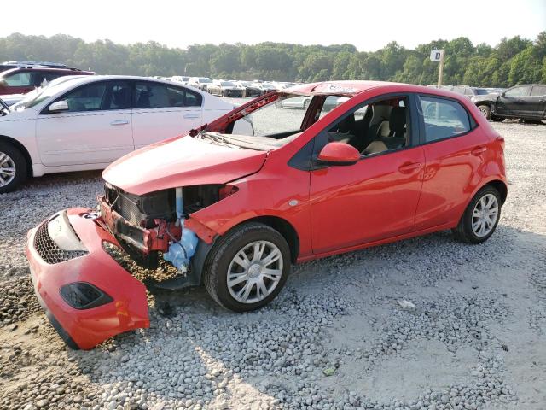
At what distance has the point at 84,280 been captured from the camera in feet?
10.1

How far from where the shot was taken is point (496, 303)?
3936 millimetres

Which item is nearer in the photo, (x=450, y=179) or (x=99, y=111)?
(x=450, y=179)

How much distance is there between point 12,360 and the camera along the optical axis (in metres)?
2.99

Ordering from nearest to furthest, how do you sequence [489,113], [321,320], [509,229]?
[321,320] < [509,229] < [489,113]

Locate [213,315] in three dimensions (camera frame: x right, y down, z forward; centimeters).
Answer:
(-45, 84, 359)

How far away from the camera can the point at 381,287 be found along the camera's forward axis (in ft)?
13.7

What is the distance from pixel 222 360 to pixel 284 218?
3.72ft

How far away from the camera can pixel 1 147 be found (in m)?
6.55

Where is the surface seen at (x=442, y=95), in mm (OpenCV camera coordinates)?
(1716, -1111, 4777)

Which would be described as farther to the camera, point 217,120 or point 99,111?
point 99,111

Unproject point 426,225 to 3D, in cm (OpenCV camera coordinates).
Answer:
(150, 21, 463)

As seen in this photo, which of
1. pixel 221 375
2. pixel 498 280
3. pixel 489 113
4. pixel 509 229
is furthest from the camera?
pixel 489 113

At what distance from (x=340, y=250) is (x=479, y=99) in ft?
61.5

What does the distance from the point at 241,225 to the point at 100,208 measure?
4.67 feet

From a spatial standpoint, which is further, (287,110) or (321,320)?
(287,110)

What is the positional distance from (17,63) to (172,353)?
20522 mm

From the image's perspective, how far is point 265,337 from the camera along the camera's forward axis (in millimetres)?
3338

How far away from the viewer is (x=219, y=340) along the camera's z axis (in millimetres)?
3281

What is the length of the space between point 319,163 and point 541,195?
534 centimetres

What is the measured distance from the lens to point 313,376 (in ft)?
9.65

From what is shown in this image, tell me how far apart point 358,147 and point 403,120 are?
1.69ft

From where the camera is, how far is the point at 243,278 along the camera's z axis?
11.5 feet
